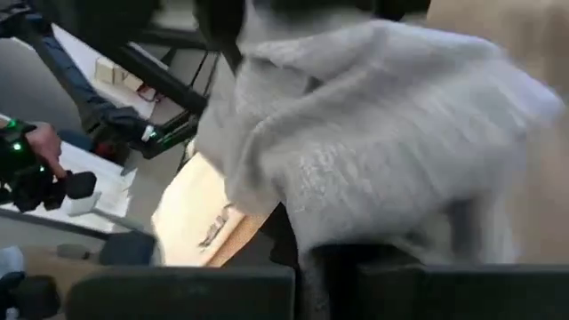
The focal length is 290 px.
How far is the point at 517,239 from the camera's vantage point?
0.491 feet

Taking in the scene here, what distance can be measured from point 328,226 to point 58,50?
2.559ft

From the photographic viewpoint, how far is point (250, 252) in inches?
2.52

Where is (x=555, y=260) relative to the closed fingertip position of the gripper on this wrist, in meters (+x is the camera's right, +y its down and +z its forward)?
(0.118, 0.029, 0.027)

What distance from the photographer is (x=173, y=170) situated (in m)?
2.781

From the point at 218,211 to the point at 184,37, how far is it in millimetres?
228

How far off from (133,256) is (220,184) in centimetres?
114.9

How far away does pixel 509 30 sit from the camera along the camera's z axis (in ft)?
0.639

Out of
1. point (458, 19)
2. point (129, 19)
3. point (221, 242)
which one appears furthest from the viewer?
point (221, 242)

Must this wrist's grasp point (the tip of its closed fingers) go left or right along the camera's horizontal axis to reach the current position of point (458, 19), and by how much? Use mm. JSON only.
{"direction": "right", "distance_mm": 124}

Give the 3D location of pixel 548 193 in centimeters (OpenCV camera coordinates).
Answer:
(13.9, 1.7, 15.0)

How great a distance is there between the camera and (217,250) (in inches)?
14.12

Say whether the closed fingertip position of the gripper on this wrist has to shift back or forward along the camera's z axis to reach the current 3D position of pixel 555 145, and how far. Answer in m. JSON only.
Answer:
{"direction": "forward", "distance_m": 0.048}

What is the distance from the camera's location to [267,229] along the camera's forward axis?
0.248ft

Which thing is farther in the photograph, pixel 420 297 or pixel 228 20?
pixel 228 20

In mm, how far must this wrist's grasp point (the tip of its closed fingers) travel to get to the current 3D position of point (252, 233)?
240

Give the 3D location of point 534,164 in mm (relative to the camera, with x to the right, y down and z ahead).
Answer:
(141, 2, 161)

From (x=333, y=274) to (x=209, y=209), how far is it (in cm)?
35.1

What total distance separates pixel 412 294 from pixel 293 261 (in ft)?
0.092

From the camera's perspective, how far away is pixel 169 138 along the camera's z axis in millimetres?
645

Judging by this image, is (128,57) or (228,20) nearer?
(228,20)

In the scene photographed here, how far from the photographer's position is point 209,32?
14.4 centimetres

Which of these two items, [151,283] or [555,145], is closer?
[151,283]

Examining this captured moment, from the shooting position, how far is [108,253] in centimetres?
146.5

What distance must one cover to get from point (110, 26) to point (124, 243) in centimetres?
154.7

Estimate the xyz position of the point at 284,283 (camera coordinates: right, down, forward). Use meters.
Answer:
(0.000, 0.015, 0.035)

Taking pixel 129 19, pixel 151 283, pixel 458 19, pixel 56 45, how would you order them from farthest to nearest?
pixel 56 45
pixel 458 19
pixel 129 19
pixel 151 283
